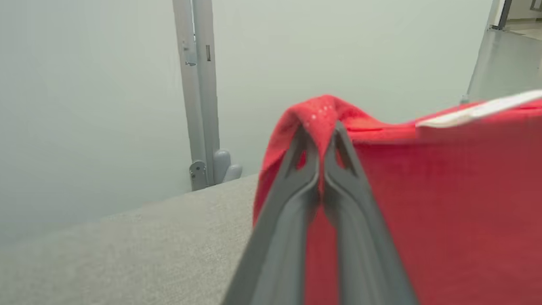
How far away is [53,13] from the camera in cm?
46.0

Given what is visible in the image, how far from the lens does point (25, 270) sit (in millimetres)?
339

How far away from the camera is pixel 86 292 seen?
1.045 ft

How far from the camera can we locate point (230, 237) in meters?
0.36

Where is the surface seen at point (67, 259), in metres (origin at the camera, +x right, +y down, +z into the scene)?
(-0.200, 0.105, 0.350)

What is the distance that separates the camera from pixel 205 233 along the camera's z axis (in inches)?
14.58

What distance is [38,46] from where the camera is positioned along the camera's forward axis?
1.557 feet

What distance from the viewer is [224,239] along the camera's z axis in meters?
0.36

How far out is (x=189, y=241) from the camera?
0.36 m

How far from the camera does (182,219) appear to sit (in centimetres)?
38.8
